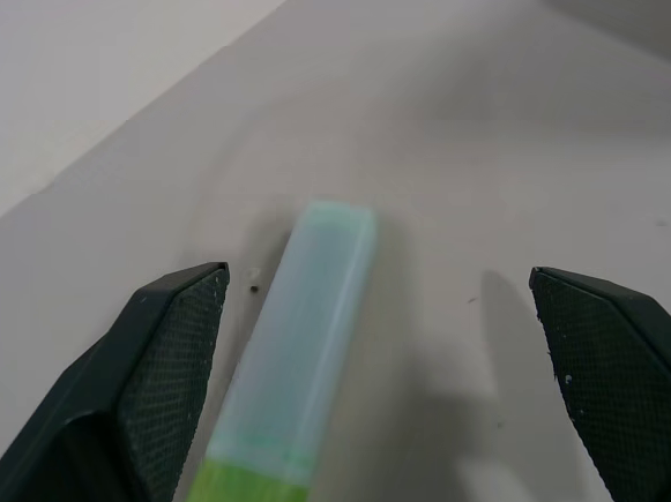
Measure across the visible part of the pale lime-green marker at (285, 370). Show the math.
True size ≈ 2.7 cm
Edge pixels: (243, 356), (335, 388)
Size in pixels = √((335 - 243)² + (388 - 356)²) = 97 px
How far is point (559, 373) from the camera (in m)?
0.090
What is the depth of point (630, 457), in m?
0.068
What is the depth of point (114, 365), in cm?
6.1
